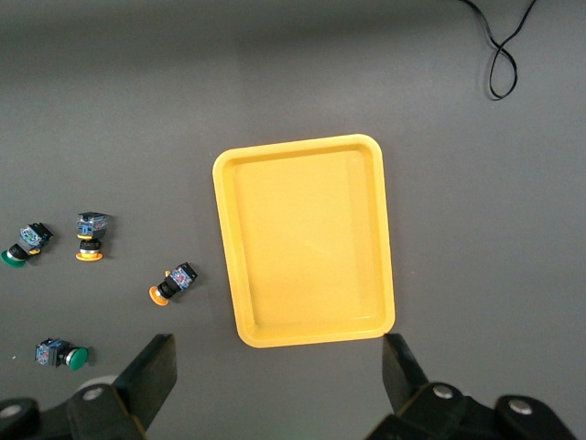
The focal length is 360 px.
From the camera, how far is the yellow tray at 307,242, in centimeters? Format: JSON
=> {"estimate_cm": 59.7}
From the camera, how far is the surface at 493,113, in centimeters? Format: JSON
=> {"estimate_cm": 55.2}
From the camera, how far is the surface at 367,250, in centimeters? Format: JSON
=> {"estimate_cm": 59.4}
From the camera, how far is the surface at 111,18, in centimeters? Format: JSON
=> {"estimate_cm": 56.2}
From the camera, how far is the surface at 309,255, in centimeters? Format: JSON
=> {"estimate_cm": 60.0}
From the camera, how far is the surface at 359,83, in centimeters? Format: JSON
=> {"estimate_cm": 55.6}
